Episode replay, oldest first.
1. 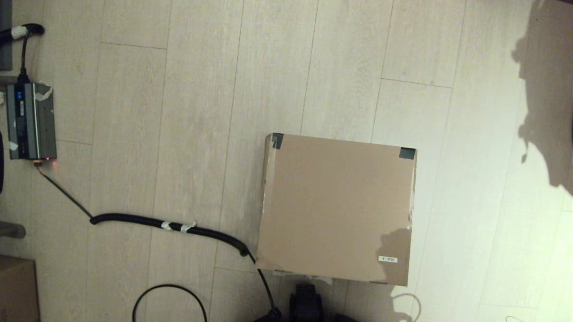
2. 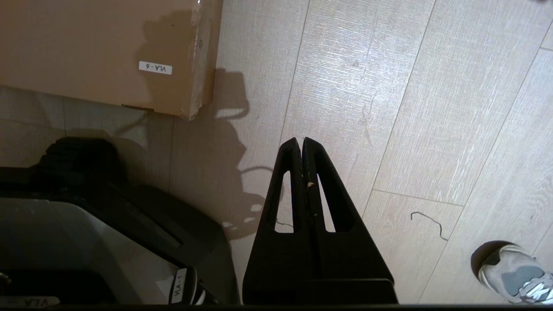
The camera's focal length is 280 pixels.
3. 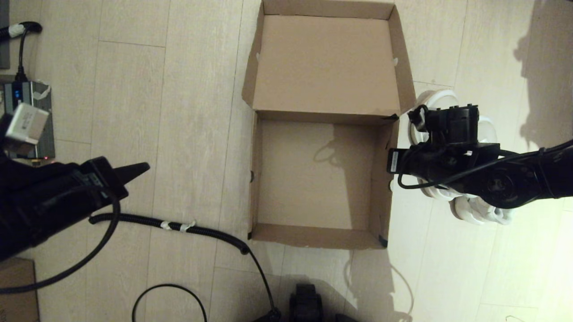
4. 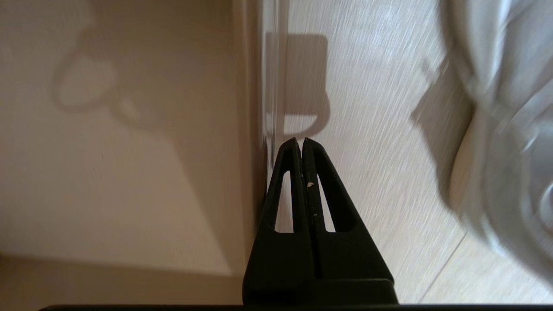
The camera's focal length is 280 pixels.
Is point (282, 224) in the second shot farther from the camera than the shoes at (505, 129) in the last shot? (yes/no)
yes

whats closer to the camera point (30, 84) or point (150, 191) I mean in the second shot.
point (30, 84)

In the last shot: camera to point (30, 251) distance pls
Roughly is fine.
11 inches

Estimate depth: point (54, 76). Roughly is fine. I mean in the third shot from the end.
14 inches

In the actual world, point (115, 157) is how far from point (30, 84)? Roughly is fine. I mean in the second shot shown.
7 inches

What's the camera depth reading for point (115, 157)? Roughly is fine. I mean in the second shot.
20 inches

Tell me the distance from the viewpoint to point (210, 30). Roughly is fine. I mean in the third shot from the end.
16 inches

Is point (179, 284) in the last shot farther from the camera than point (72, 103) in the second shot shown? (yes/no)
no

